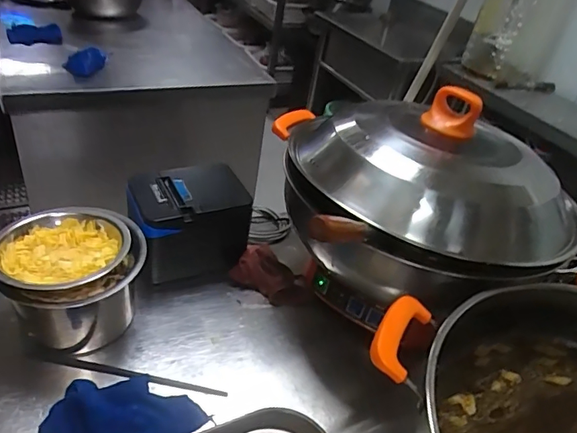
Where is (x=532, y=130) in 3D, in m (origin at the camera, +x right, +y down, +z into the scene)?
(0.952, -0.337, 1.890)

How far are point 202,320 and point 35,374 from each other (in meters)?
0.24

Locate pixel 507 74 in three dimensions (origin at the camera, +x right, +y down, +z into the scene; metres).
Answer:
(0.922, -0.601, 2.032)

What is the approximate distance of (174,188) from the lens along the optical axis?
745 millimetres

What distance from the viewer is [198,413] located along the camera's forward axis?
58.5cm

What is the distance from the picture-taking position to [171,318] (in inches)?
27.73

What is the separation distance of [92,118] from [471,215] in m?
1.12

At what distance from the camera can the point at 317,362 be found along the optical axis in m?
0.83

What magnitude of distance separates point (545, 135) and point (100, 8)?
1824 mm

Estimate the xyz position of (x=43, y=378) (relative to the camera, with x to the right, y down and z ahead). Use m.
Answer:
(-0.318, 0.211, 0.587)

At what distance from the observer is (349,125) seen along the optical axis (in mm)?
707

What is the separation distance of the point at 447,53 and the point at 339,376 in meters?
1.84

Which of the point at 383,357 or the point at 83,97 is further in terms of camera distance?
the point at 83,97

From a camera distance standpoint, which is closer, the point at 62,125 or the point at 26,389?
the point at 26,389

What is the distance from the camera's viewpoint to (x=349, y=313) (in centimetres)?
75.4

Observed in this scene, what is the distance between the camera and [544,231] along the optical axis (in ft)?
1.97

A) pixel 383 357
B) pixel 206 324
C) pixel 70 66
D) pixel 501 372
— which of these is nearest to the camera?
pixel 383 357

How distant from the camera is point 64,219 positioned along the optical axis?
0.66 meters

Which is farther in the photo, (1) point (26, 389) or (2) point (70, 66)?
(2) point (70, 66)

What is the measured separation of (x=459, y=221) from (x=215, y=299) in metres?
0.39

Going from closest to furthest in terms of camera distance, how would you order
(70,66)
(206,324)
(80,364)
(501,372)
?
(501,372), (80,364), (206,324), (70,66)

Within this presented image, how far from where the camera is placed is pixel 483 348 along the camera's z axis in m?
0.57

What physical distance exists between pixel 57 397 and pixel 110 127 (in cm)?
97.2
